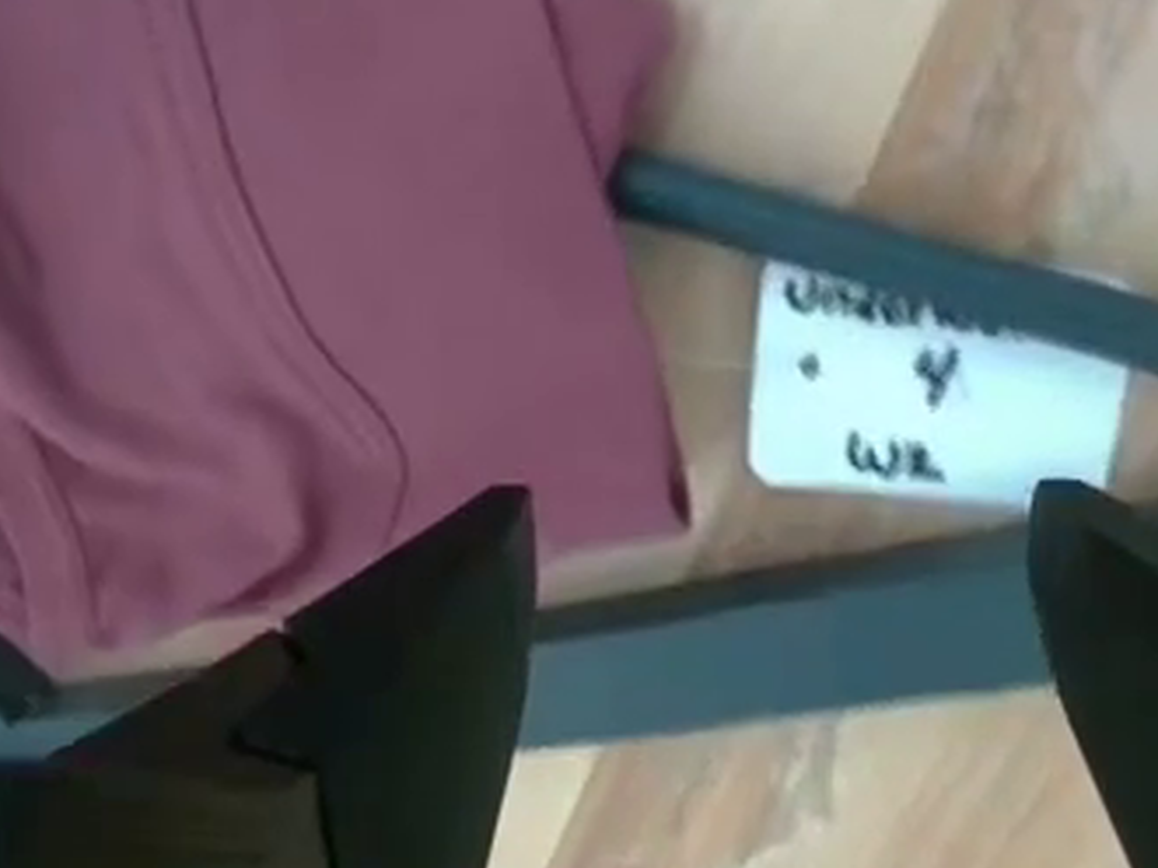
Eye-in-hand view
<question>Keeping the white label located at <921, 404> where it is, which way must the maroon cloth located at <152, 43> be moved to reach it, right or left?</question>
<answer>right</answer>
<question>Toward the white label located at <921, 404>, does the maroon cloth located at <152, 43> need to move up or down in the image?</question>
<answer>down</answer>
